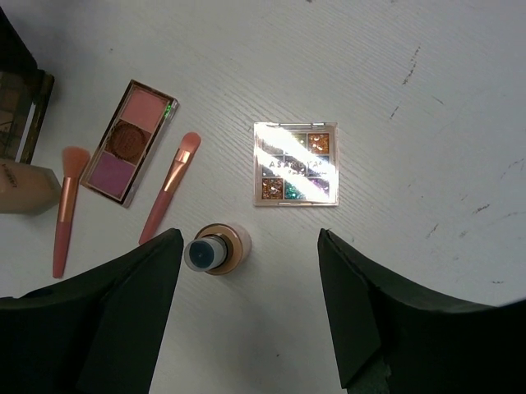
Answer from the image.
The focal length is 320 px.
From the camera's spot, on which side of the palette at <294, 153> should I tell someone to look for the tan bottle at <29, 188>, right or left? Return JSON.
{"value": "left"}
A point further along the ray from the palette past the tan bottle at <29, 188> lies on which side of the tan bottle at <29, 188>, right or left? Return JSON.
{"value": "left"}
